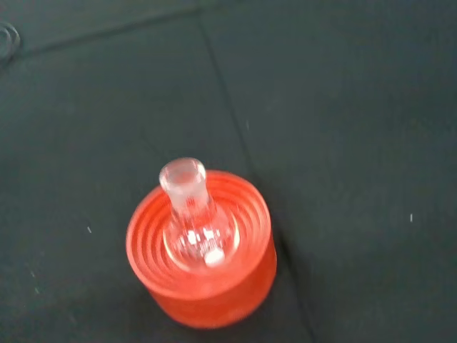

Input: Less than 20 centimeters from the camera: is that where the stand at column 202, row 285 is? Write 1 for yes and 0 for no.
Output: 0
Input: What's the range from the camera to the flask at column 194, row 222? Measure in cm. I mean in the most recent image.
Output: 26.6 centimeters
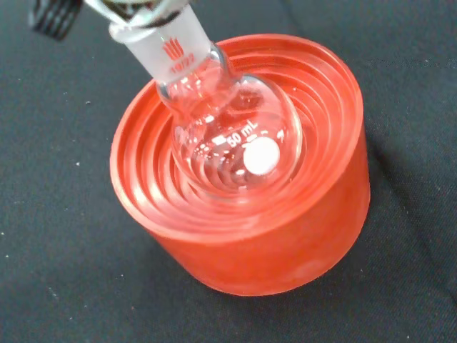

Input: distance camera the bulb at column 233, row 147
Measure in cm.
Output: 14.8 centimeters
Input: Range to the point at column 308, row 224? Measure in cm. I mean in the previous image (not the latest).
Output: 33.1 centimeters
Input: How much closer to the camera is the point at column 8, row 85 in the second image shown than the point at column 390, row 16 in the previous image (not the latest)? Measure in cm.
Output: 18.3 centimeters
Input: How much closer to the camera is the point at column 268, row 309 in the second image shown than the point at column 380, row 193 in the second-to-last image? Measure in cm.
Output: 17.1 centimeters
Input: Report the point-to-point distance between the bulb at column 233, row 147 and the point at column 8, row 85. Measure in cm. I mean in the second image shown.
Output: 22.0 centimeters
